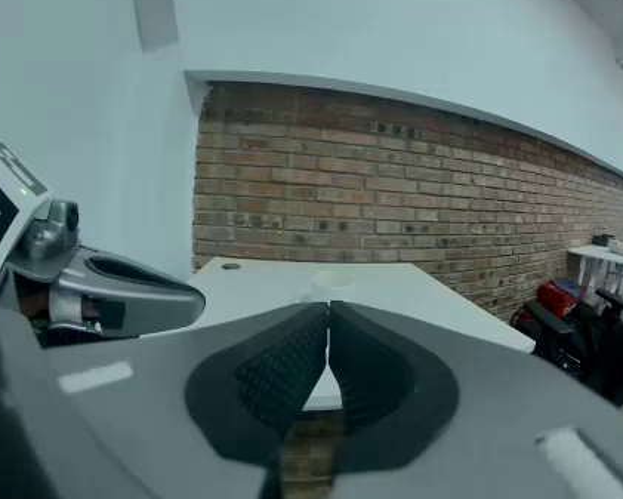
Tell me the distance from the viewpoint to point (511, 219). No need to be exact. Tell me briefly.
Maybe 910 millimetres.
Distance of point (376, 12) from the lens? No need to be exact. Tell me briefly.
Roughly 523 millimetres from the viewpoint.
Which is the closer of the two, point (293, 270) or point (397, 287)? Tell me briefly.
point (397, 287)
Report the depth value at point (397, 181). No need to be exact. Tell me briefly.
Looks like 844 millimetres.
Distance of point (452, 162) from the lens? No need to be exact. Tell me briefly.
Somewhere near 832 millimetres.
